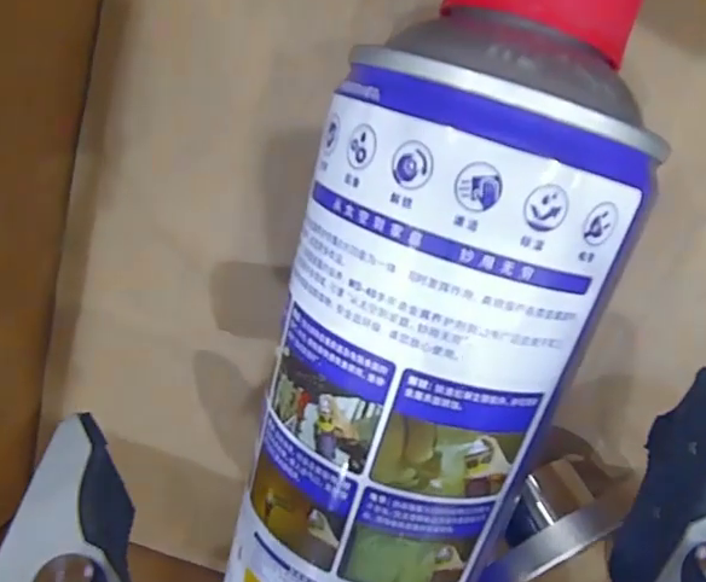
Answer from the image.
Input: Tell me the distance from the camera to point (x=203, y=91).
Output: Somewhere near 15.6 centimeters.
Input: Tell me the distance from the camera to point (x=664, y=322).
Output: Somewhere near 15.3 centimeters.
Input: Tell me the distance from the camera to point (x=209, y=226).
Output: Somewhere near 16.5 centimeters.
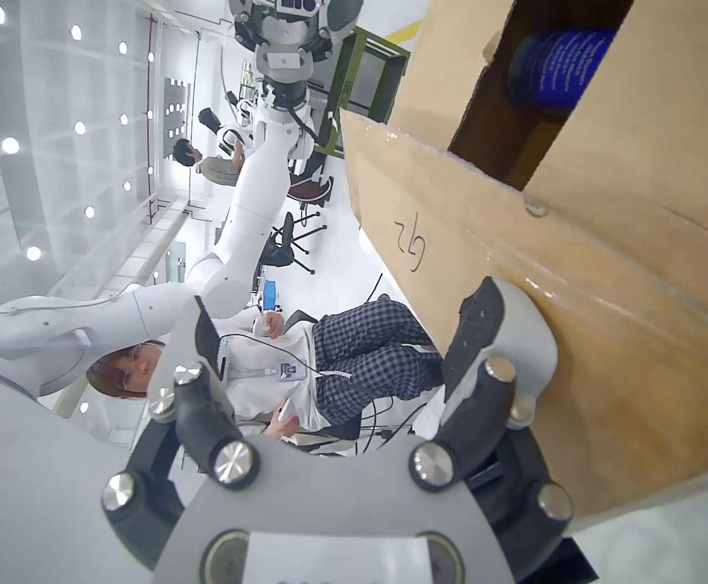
Input: Tell me the distance from the camera to point (x=222, y=438).
Output: Somewhere near 6.2 centimeters.
Input: Tell me the distance from the camera to point (x=332, y=163).
Output: Somewhere near 285.2 centimeters.
Input: Tell me the distance from the camera to point (x=540, y=293).
Output: Somewhere near 8.9 centimeters.
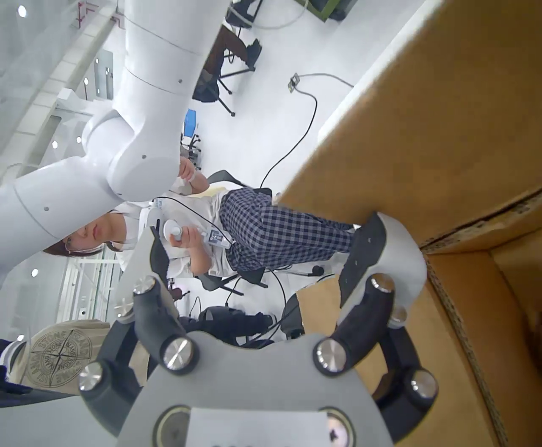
Input: Tell me the distance from the camera to point (x=79, y=50).
Output: Somewhere near 380.9 centimeters.
Input: Tell me the distance from the camera to point (x=255, y=82).
Output: Somewhere near 210.2 centimeters.
Input: Tell me the distance from the camera to point (x=289, y=145).
Output: Somewhere near 153.7 centimeters.
